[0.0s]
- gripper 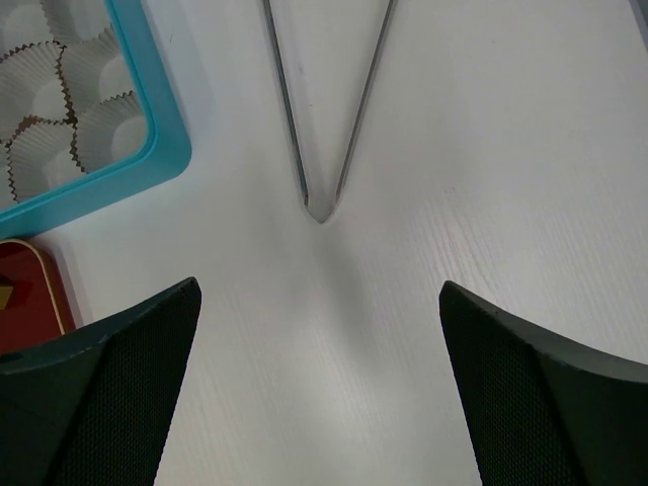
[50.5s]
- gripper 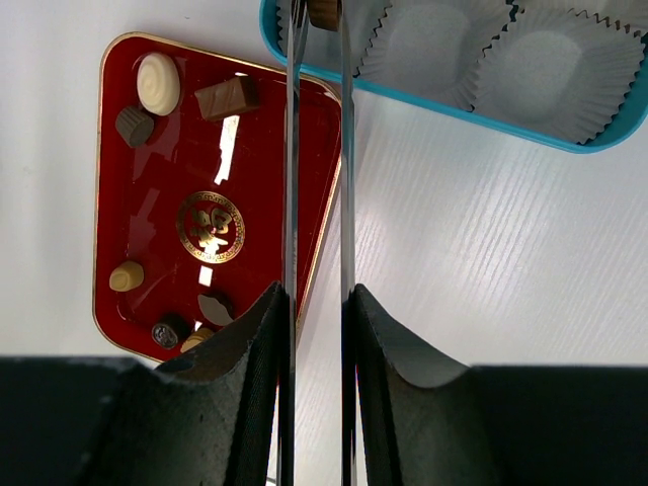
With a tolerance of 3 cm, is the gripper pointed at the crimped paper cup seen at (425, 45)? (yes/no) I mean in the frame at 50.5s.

No

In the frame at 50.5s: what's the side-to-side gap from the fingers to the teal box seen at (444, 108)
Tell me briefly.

Should be 6 cm right.

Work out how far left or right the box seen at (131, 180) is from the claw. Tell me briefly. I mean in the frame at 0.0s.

Just about 14 cm left.

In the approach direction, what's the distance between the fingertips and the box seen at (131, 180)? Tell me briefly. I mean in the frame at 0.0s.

Approx. 13 cm.

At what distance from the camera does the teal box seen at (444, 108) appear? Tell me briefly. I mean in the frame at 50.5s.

Looks like 19 cm.

